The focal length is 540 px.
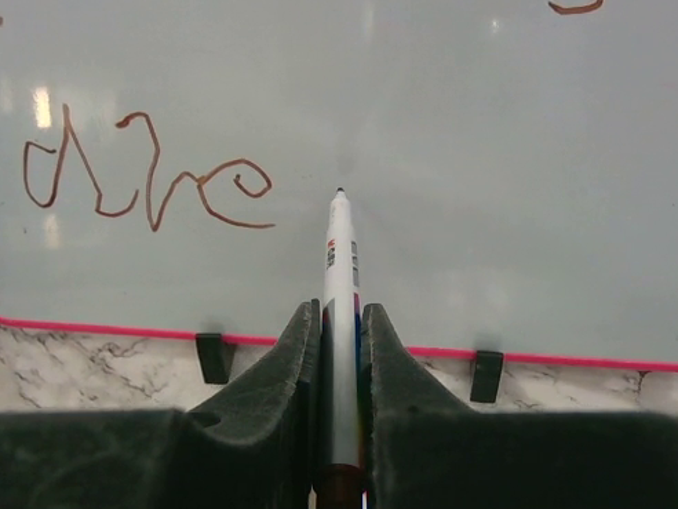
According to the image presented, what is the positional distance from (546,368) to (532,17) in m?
0.184

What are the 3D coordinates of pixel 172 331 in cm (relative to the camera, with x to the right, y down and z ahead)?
(-8.9, 4.1, 29.5)

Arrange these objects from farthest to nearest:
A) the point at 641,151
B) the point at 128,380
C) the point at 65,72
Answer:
the point at 128,380 > the point at 65,72 > the point at 641,151

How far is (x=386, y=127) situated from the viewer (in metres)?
0.200

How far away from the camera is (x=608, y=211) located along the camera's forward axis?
20.6 centimetres

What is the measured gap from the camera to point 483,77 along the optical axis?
0.598 feet

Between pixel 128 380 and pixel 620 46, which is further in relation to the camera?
pixel 128 380

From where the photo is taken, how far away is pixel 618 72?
0.173 metres

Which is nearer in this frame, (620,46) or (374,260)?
(620,46)

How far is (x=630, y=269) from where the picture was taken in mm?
221

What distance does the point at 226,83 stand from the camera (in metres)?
0.201

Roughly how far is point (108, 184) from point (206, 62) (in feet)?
0.256

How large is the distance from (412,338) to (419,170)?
95mm

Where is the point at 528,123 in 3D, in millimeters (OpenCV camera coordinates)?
(68, -47, 190)

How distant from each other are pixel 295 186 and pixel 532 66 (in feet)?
0.334

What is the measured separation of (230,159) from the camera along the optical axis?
0.727ft

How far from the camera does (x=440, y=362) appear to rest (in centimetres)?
29.1

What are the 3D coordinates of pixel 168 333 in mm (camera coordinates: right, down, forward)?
(-91, 42, 296)

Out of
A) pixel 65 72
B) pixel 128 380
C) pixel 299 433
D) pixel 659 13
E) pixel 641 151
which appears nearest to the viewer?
pixel 299 433

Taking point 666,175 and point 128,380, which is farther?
point 128,380

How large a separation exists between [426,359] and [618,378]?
10.0cm

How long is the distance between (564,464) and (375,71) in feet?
0.570

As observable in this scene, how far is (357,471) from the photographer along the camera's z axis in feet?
0.293
